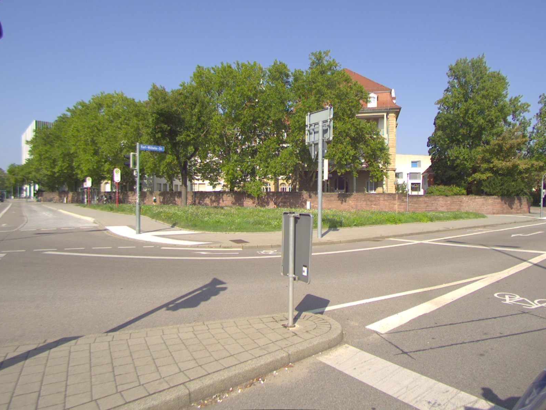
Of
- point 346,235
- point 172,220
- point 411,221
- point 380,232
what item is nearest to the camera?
point 346,235

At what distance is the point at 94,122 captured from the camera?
53575mm

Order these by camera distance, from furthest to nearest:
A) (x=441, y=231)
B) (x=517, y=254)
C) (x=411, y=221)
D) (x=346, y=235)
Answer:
(x=411, y=221), (x=441, y=231), (x=346, y=235), (x=517, y=254)

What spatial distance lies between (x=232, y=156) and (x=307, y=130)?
2913cm

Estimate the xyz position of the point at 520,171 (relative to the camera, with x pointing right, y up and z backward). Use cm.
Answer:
(3218, 424, -4304)

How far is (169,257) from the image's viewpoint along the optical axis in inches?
351

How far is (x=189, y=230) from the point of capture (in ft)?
48.1

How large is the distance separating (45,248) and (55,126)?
64387mm

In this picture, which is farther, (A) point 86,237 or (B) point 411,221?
(B) point 411,221

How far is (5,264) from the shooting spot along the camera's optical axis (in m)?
7.43

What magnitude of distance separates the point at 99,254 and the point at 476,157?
52125 mm

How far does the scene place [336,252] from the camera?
10444 mm

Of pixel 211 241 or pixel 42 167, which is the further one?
pixel 42 167

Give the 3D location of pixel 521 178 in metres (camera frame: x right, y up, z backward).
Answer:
(31.00, 3.14, -41.34)

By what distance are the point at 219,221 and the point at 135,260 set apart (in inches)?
299

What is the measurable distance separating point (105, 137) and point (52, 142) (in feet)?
52.8

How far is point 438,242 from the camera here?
1316 cm

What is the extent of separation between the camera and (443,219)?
25.5 meters

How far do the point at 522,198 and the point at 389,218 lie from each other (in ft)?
117

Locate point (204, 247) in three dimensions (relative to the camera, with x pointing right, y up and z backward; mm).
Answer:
(-2218, -1333, -11150)

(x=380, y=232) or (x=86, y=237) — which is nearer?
(x=86, y=237)

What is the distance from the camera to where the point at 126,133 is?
4838 cm

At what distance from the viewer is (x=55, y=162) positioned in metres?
55.4
